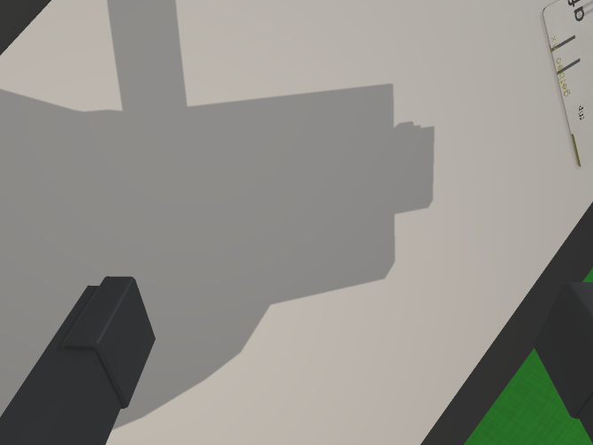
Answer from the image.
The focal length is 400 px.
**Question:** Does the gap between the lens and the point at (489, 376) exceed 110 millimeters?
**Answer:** yes

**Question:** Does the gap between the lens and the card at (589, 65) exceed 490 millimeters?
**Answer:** no

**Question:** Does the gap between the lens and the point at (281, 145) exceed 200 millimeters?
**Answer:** no

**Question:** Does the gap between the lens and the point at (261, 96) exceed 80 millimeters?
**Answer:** yes

